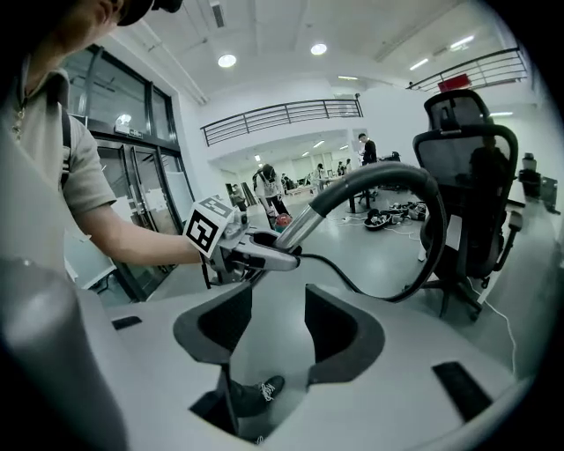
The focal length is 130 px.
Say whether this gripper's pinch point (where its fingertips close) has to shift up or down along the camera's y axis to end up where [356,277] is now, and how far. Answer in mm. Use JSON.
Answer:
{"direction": "down", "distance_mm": 474}

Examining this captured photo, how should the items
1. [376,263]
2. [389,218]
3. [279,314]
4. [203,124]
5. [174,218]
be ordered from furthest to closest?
[203,124]
[174,218]
[389,218]
[376,263]
[279,314]

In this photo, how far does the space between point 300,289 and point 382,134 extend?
5500 millimetres

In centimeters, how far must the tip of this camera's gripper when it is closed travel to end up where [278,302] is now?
119.9

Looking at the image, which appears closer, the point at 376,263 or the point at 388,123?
the point at 376,263

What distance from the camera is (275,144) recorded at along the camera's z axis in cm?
472.3

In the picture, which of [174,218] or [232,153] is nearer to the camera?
[174,218]

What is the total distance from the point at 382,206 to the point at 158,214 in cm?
459.0

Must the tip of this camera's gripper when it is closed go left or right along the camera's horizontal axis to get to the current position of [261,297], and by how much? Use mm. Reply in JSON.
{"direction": "left", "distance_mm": 161}

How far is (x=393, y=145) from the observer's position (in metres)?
3.193

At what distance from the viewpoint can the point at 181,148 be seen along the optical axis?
296.7 cm

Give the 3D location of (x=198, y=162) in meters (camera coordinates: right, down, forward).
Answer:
(-2.408, -1.783, 3.508)

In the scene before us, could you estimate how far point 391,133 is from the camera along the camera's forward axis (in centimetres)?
306.7

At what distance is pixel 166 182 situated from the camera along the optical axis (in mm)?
2369

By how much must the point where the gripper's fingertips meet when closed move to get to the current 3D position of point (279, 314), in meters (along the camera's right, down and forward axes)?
(0.018, 0.715, 0.861)

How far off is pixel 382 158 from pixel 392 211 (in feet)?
9.086

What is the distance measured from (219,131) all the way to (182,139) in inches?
61.61

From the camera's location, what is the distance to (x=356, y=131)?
429.2 centimetres

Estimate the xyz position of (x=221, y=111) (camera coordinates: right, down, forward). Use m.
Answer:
(-2.061, -3.999, 3.827)

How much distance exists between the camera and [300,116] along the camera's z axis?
13.281 feet

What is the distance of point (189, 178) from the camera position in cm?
323.6

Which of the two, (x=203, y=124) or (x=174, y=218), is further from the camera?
(x=203, y=124)

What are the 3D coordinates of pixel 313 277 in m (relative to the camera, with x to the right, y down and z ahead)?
(0.356, 0.570, 1.288)

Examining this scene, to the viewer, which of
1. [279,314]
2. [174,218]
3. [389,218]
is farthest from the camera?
[174,218]

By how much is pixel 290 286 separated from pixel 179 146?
430.2 cm

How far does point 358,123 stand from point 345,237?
16.784 feet

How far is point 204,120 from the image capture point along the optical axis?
12.627 feet
